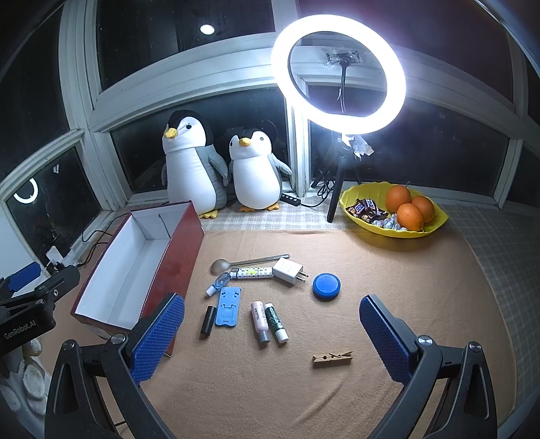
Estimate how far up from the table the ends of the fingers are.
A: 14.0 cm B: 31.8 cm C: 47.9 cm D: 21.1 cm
D
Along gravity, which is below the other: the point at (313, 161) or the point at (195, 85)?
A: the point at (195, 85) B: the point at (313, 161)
B
